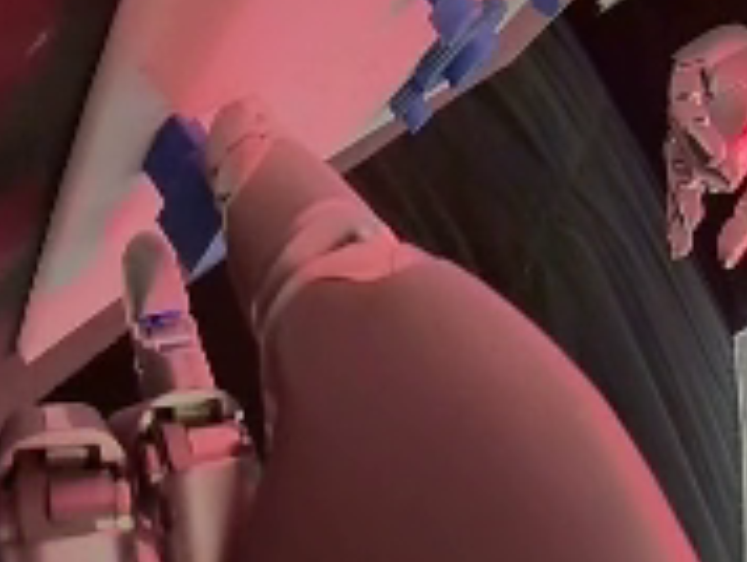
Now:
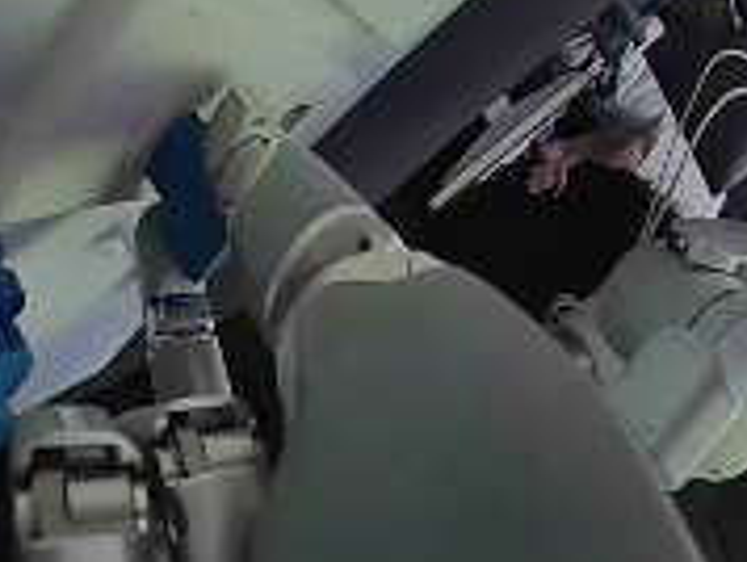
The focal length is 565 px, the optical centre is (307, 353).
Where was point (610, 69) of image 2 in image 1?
out of view
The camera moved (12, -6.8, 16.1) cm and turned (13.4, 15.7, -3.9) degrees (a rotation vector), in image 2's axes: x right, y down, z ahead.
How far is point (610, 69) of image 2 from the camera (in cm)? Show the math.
In image 1: out of view, so can't triangulate
Depth by eye ≈ 126.6 cm
